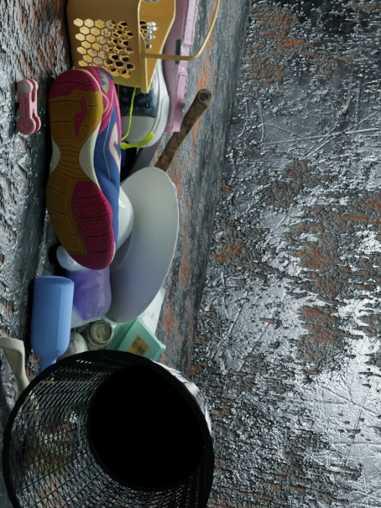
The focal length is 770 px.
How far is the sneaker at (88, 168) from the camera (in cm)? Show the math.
Edge pixels: (88, 66), (84, 267)
Actual size across the view ~ 24.1 cm
Apparent size = sqrt((88 - 84)**2 + (267 - 66)**2) = 201 px
Depth = focal length * actual size / apparent size = 770 * 24.1 / 201 = 92.3 cm
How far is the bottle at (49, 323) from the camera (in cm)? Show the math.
Edge pixels: (48, 275), (42, 370)
Actual size across the view ~ 11.5 cm
Apparent size = sqrt((48 - 42)**2 + (370 - 275)**2) = 95 px
Depth = focal length * actual size / apparent size = 770 * 11.5 / 95 = 93.2 cm
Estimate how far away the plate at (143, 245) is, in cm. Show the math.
Edge pixels: (151, 166), (131, 320)
Actual size across the view ~ 22.2 cm
Apparent size = sqrt((151 - 131)**2 + (320 - 166)**2) = 155 px
Depth = focal length * actual size / apparent size = 770 * 22.2 / 155 = 110.3 cm
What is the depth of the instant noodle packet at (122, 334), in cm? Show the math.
Edge pixels: (66, 352), (164, 351)
Actual size across the view ~ 16.1 cm
Apparent size = sqrt((164 - 66)**2 + (352 - 351)**2) = 98 px
Depth = focal length * actual size / apparent size = 770 * 16.1 / 98 = 126.5 cm
